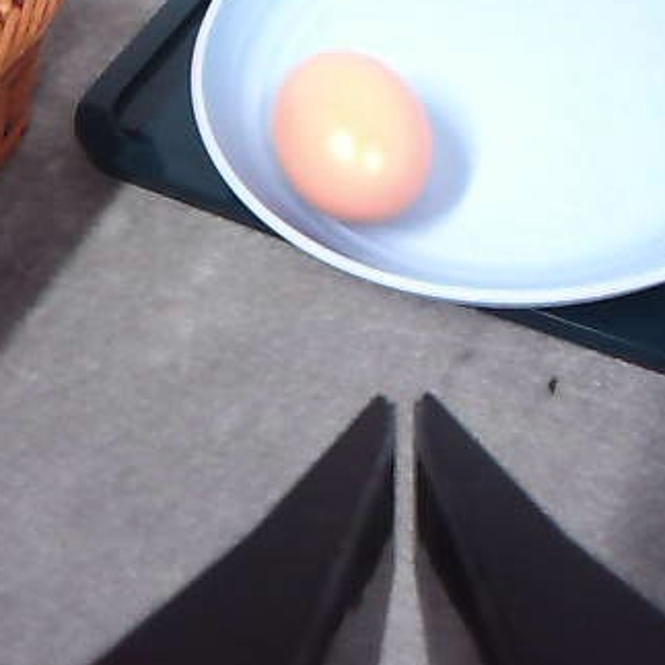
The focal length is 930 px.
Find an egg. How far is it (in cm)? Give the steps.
Position in the image: (353, 134)
Edges: (352, 52), (352, 221)
Size in pixels = 221 − 52 = 169 px
Actual size ≈ 4.8 cm
Depth = focal length × actual size / size in pixels = 930 × 4.8 / 169 = 26.4 cm
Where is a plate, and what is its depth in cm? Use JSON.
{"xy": [626, 48], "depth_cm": 30.4}
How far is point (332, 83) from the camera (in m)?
0.255
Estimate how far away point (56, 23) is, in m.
0.352
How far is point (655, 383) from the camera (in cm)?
24.4
